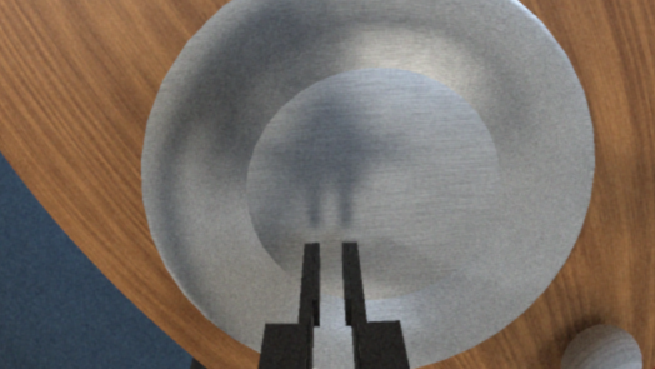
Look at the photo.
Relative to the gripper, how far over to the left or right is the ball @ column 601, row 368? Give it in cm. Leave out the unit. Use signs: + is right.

18.3

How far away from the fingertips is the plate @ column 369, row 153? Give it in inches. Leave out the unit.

2.0

